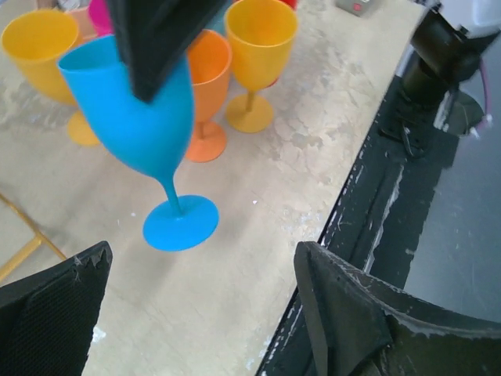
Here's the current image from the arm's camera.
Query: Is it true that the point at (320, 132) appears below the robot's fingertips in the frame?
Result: No.
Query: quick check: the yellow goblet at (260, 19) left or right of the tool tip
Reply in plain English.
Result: The yellow goblet at (260, 19)? right.
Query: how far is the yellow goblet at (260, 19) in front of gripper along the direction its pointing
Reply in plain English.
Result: 34.8 cm ahead.
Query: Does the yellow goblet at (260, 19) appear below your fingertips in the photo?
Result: No.
